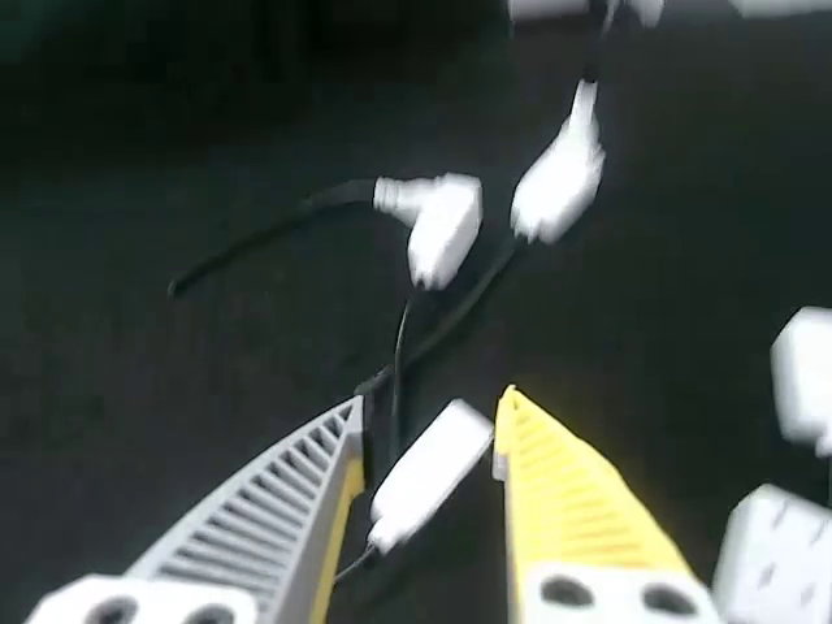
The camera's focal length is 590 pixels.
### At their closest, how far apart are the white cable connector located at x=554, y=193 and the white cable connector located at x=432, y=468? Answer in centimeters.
11

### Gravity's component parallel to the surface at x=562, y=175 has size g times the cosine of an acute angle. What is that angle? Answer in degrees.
80

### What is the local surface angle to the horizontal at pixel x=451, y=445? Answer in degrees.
5

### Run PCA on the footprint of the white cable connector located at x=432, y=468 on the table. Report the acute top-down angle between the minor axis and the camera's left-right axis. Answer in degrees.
44

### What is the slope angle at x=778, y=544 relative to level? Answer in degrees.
1

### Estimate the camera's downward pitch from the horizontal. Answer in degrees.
56

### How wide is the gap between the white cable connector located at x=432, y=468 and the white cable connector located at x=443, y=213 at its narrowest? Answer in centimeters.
7

